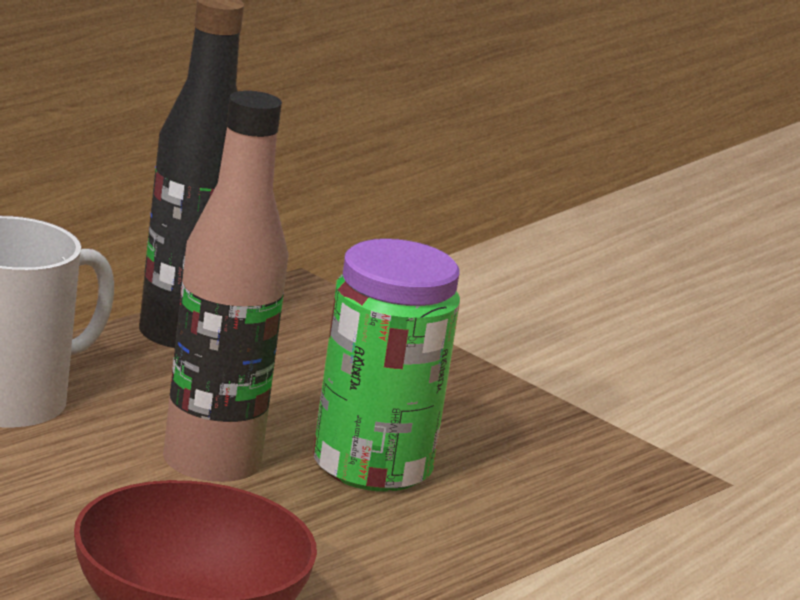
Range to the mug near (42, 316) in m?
Maybe 1.49m.
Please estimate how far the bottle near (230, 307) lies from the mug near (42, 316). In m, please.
That's roughly 0.13m.
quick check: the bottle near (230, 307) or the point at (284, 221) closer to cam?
The bottle near (230, 307) is nearer.
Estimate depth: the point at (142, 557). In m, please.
1.37m or so.
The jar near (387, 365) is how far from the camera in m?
I'd say 1.47m.
